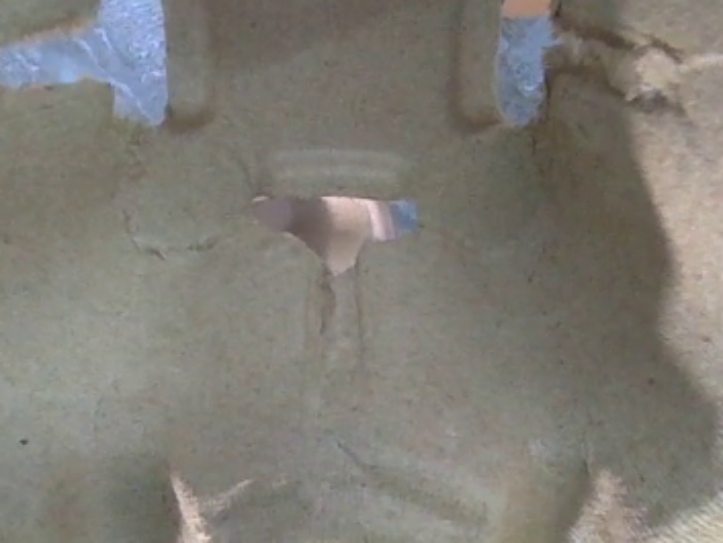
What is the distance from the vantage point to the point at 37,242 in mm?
80

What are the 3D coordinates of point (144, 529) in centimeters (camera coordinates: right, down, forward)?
(-2.2, 2.7, 8.2)

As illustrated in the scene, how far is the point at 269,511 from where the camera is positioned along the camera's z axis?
0.08 m

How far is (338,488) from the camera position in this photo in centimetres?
7.8

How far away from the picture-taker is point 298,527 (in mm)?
77

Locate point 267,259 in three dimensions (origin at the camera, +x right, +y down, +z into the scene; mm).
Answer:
(-10, -1, 87)

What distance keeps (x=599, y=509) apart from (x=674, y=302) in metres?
0.02

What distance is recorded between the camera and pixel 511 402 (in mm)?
83

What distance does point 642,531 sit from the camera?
78 mm

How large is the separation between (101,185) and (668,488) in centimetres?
6.5

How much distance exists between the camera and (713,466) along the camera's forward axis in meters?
0.08

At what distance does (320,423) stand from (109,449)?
0.071 feet

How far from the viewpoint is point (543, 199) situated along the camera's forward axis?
0.09m

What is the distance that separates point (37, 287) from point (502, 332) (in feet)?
0.16

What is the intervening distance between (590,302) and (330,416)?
30 mm

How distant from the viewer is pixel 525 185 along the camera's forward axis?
0.09 m

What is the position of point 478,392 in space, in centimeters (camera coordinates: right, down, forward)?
(1.2, 1.2, 8.3)
